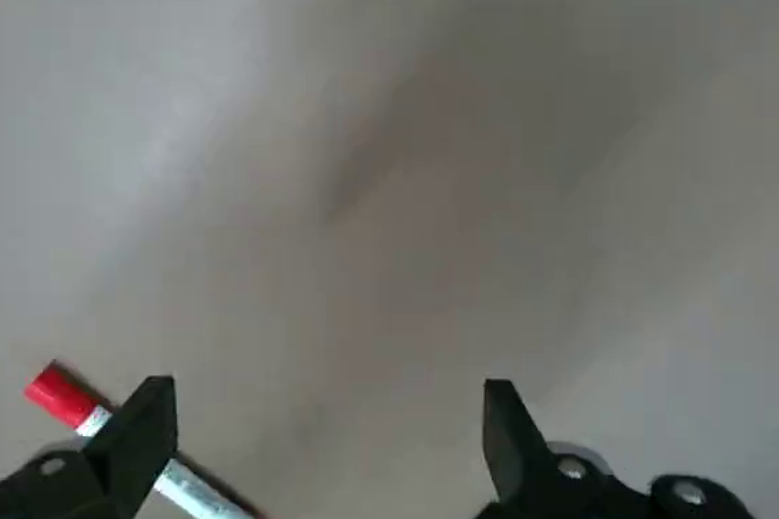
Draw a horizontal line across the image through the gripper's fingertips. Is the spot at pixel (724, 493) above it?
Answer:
No.
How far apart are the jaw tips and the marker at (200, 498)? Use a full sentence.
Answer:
The Euclidean distance from the gripper fingertips to the marker at (200, 498) is 16.9 cm.
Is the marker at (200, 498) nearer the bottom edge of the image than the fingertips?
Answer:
Yes.
